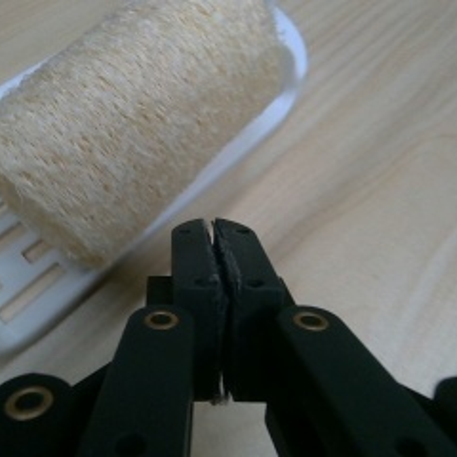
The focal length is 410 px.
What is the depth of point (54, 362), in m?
0.11
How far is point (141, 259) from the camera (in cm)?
12.7
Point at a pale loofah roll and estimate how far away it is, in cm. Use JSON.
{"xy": [96, 141], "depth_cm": 8.8}
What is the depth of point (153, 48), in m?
0.10
